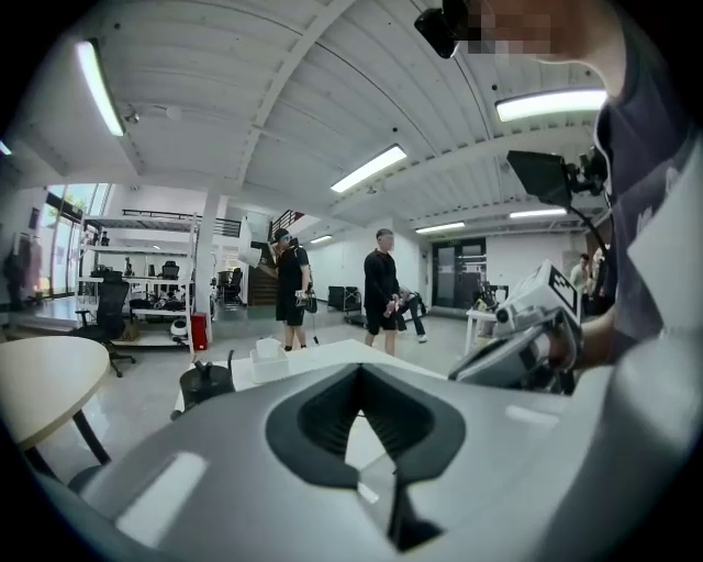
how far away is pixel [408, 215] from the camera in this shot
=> 4.01 m
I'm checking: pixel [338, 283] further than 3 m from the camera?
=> Yes
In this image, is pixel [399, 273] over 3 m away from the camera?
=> Yes
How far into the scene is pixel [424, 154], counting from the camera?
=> 1.85 m
